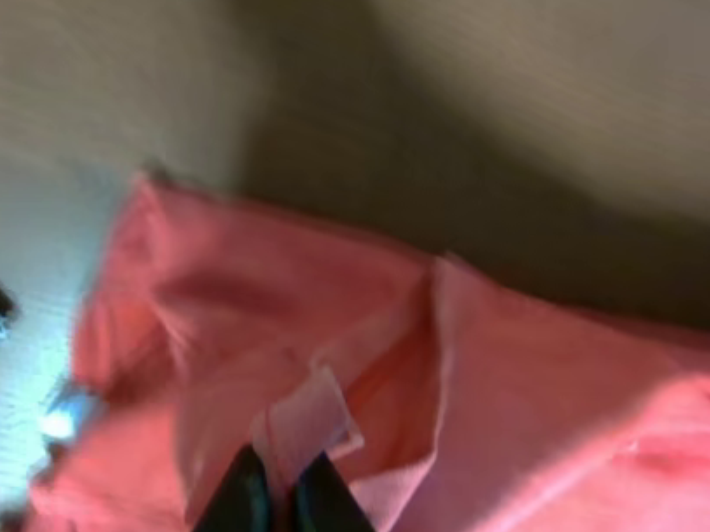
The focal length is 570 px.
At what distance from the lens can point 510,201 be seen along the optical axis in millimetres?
346

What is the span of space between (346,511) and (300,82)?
0.260 metres

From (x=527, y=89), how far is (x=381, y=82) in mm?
87

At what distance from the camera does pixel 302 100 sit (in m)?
0.296

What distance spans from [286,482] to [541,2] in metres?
0.320

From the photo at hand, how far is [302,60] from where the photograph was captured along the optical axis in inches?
11.50

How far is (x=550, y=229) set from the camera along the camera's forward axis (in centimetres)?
35.7

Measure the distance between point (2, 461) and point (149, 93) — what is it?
8.46 inches

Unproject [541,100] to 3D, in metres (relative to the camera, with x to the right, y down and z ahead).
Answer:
(0.104, -0.094, 0.338)

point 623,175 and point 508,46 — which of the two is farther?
point 623,175

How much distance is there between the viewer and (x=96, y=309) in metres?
0.282

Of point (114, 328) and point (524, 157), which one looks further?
point (524, 157)

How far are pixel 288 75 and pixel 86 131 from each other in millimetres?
106

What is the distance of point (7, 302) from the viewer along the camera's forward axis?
0.271 meters

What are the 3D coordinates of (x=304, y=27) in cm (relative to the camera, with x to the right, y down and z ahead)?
(-2.6, -12.2, 28.9)

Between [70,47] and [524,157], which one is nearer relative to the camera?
[70,47]

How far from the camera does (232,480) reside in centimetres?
7.5

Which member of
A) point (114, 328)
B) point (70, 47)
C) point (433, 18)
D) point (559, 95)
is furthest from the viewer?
point (559, 95)

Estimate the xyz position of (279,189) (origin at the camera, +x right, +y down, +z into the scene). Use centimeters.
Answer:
(-4.1, -4.1, 30.3)

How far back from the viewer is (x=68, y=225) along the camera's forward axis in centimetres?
27.3

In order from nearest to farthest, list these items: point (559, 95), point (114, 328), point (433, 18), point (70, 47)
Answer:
point (70, 47)
point (114, 328)
point (433, 18)
point (559, 95)

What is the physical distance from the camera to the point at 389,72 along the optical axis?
307 mm

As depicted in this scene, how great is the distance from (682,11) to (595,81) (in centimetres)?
6.5
